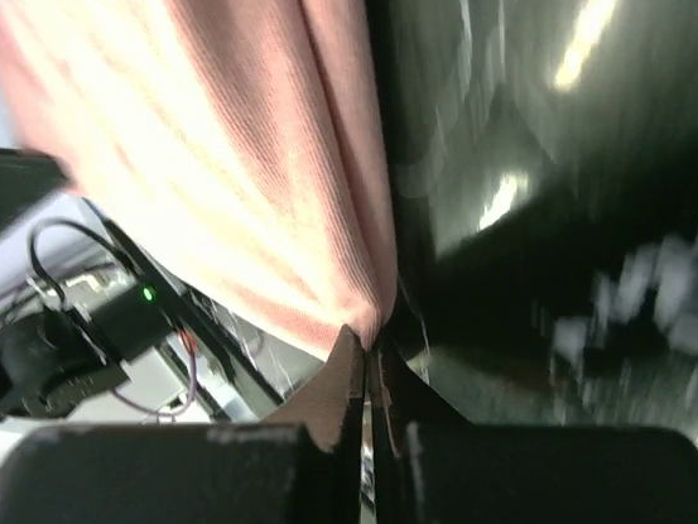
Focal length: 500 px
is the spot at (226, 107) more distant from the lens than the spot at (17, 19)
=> Nope.
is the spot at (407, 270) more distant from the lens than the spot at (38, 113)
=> Nope.
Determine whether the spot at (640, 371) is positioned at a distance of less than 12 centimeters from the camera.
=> Yep.
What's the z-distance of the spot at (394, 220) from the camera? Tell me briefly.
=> The z-distance from the camera to the spot at (394, 220) is 11 centimeters.
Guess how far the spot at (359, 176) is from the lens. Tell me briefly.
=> The spot at (359, 176) is at a depth of 10 centimeters.
